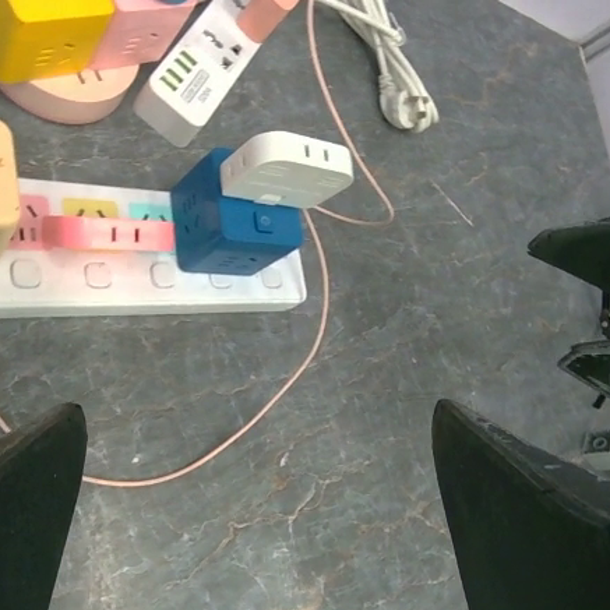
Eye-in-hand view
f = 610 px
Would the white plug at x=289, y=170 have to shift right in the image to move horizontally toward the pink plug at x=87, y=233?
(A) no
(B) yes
(A) no
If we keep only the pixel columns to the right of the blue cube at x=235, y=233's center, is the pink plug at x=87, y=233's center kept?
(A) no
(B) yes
(A) no
